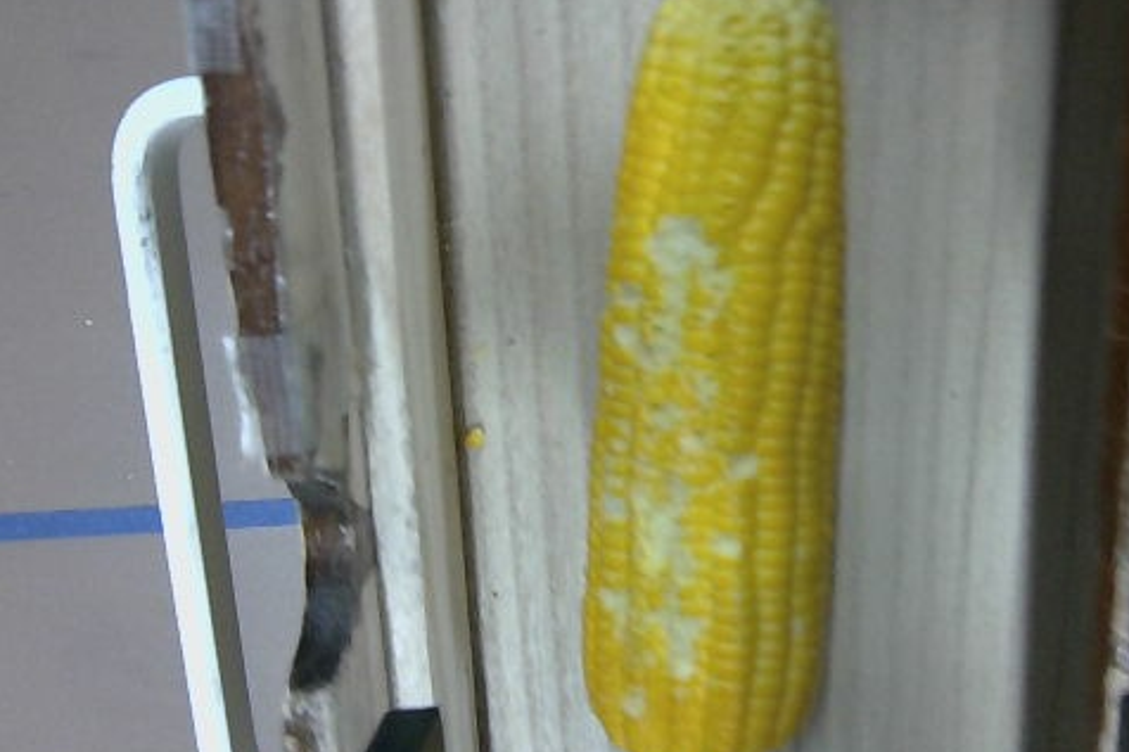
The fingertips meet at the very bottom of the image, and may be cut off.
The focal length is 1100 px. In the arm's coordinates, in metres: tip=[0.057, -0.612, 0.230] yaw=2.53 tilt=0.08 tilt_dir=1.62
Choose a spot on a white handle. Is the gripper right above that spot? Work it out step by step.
White handle: pixel (171, 470)
Going straight down, the gripper lands at: (738, 577)
Offset right in the picture ≈ -0.117 m
Offset up in the picture ≈ 0.018 m
Picture right, in the arm's axes = (cos(yaw), sin(yaw)) = (cos(2.53), sin(2.53)) = (-0.819, 0.574)
Picture up, in the arm's axes = (-sin(yaw), cos(yaw)) = (-0.574, -0.819)
Move = offset right × picture right + offset up × picture up = -0.117 × (-0.819, 0.574) + 0.018 × (-0.574, -0.819) = (0.085, -0.082) m
Target = tip + move = (0.057, -0.612) + (0.085, -0.082) = (0.142, -0.694) m
Distance to move = √(0.085² + (-0.082)²) = 0.118 m
Lined up (within 0.02 m)? 0.118 ≥ 0.02, so no
